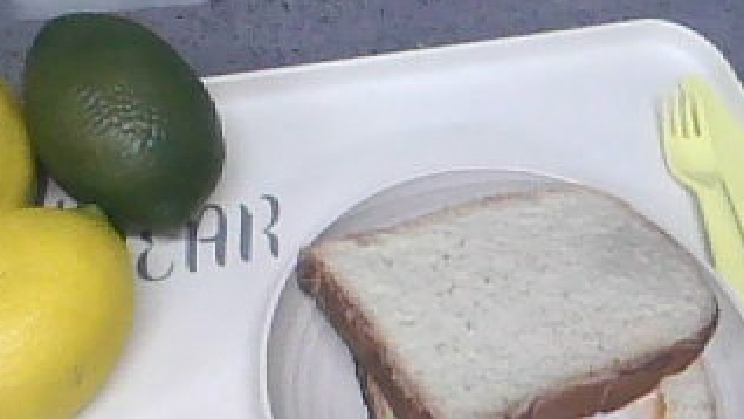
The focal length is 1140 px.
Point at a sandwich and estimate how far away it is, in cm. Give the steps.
Pixel: (525, 331)
Endpoints: (365, 402), (716, 309)
Size in pixels = √((716 - 365)² + (402 - 309)²) = 363 px
Real size ≈ 13.5 cm
Distance = focal length · real size / size in pixels = 1140 · 13.5 / 363 = 42.4 cm
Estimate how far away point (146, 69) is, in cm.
40.3
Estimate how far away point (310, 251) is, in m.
0.420
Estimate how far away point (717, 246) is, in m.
0.504
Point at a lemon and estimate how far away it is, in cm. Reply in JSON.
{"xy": [10, 335], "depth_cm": 35.2}
